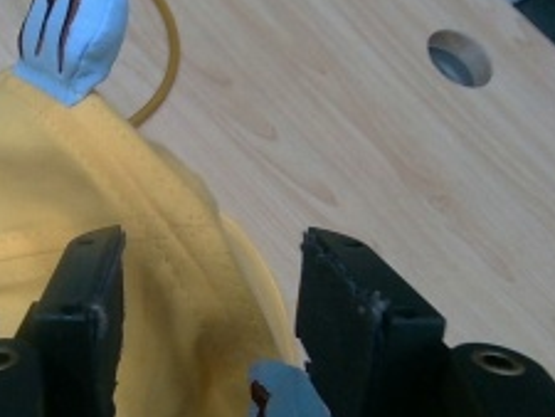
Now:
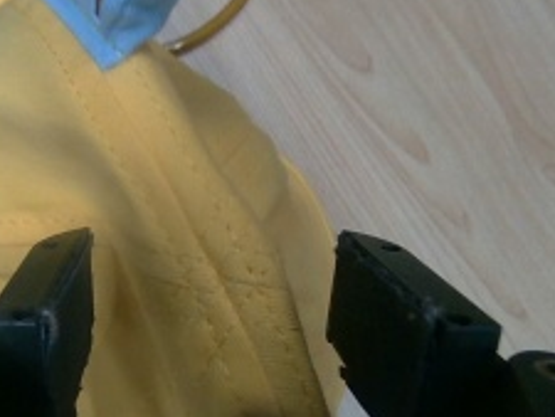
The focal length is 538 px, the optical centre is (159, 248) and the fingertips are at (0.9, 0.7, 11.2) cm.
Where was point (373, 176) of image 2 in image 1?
[294, 219]
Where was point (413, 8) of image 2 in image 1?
[300, 89]
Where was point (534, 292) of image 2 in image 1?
[444, 299]
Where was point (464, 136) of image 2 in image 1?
[361, 181]
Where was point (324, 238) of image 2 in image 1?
[262, 272]
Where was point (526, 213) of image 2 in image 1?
[423, 237]
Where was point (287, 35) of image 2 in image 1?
[204, 116]
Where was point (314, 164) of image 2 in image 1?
[243, 214]
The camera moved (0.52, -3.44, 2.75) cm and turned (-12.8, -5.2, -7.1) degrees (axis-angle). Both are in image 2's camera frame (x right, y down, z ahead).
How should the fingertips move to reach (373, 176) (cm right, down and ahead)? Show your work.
Same point in image 1: (294, 219)
Lens distortion: small
Corrected for the turn = (294, 219) rotated by (12.8, 5.2, 7.1) degrees = (364, 114)
Parallax in y = 114 - 176 = -62 px
Pixels from centre = 114 - 248 = -134 px
Depth = (focal length * move down - pixels from centre * move ahead) / parallax = (538 * (-3.44) - (-134) * 2.75) / (-62) = (-1850.72 - (-368.5)) / (-62) = -1482.22 / (-62) = 23.9 cm
Right of the camera = (x - centre x) * depth / focal length = (373 - 159) * 23.9 / 538 = 9.5 cm
Down from the camera = (y - centre y) * depth / focal length = (176 - 248) * 23.9 / 538 = -3.2 cm
Offset = (right, down, depth) - fingertips = (9.5, -3.2, 23.9) - (0.9, 0.7, 11.2) = (8.6, -3.9, 12.7) cm
Would the fingertips close on that exact spot? no
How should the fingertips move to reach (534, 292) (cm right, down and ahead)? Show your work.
Same point in image 1: (444, 299)
Lens distortion: small
Corrected for the turn = (444, 299) rotated by (12.8, 5.2, 7.1) degrees = (507, 218)
Parallax in y = 218 - 292 = -74 px
Pixels from centre = 218 - 248 = -30 px
Depth = (focal length * move down - pixels from centre * move ahead) / parallax = (538 * (-3.44) - (-30) * 2.75) / (-74) = (-1850.72 - (-82.5)) / (-74) = -1768.22 / (-74) = 23.9 cm
Right of the camera = (x - centre x) * depth / focal length = (534 - 159) * 23.9 / 538 = 16.7 cm
Down from the camera = (y - centre y) * depth / focal length = (292 - 248) * 23.9 / 538 = 2.0 cm
Offset = (right, down, depth) - fingertips = (16.7, 2.0, 23.9) - (0.9, 0.7, 11.2) = (15.8, 1.3, 12.7) cm
Would the fingertips close on that exact spot? no
